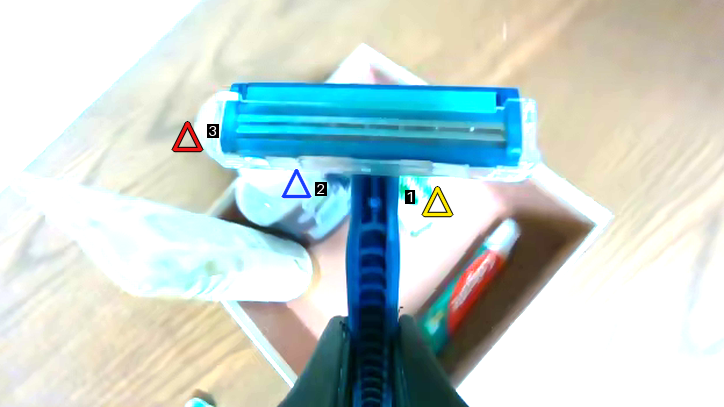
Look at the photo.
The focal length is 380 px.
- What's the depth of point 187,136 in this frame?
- Estimated at 0.392 m.
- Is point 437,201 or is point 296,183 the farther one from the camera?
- The farther one is point 437,201.
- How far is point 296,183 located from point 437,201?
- That's roughly 0.113 m.
